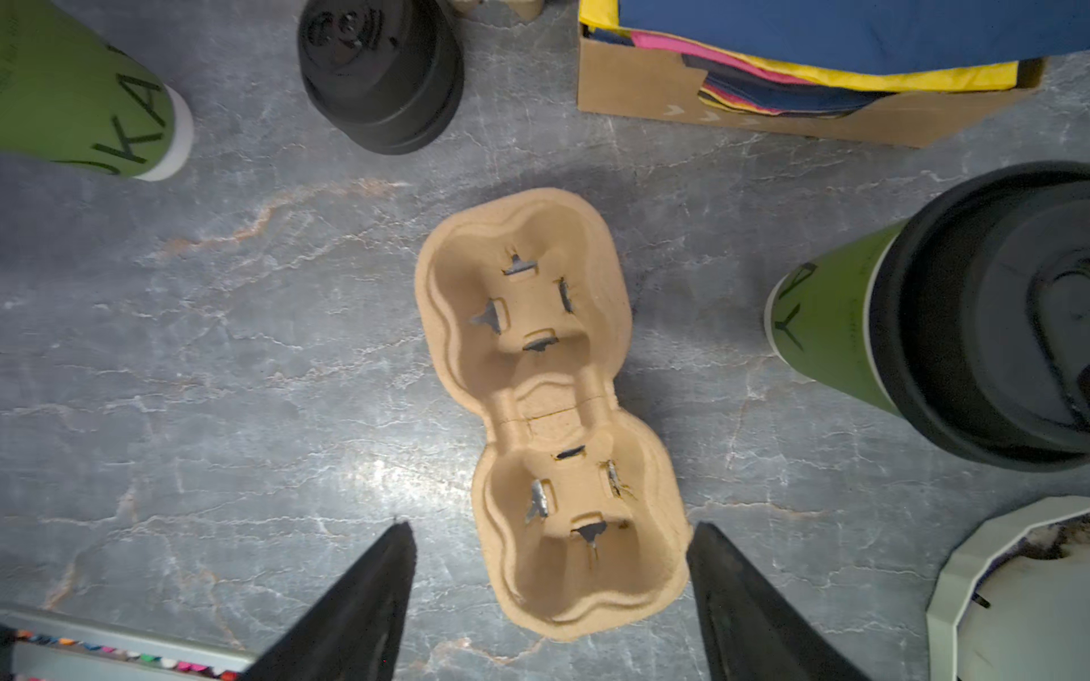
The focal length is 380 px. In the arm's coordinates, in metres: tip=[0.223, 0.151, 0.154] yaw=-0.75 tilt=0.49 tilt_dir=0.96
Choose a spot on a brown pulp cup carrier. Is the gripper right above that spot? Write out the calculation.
Brown pulp cup carrier: pixel (585, 530)
Going straight down, the gripper lands at: (562, 437)
Error right in the picture ≈ 0.012 m
Error up in the picture ≈ -0.063 m
Picture right, in the arm's axes = (cos(yaw), sin(yaw)) = (cos(-0.75), sin(-0.75)) = (0.732, -0.682)
Picture up, in the arm's axes = (-sin(yaw), cos(yaw)) = (0.682, 0.732)
Move = error right × picture right + error up × picture up = 0.012 × (0.732, -0.682) + (-0.063) × (0.682, 0.732) = (-0.034, -0.054) m
New position = tip + move = (0.223, 0.151) + (-0.034, -0.054) = (0.189, 0.097) m
Length of the move = √((-0.034)² + (-0.054)²) = 0.064 m
Lined up (within 0.02 m)? 0.064 ≥ 0.02, so no
